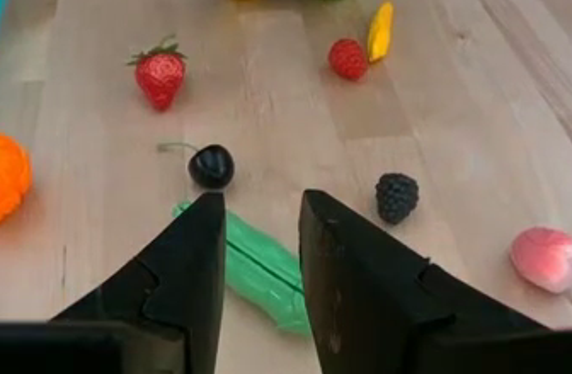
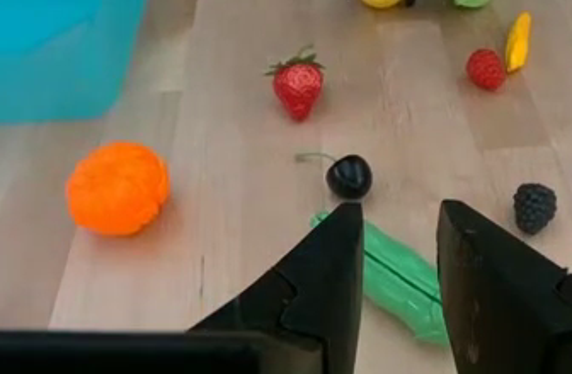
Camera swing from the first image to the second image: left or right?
left
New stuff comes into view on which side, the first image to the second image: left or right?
left
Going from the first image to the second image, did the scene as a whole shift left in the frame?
no
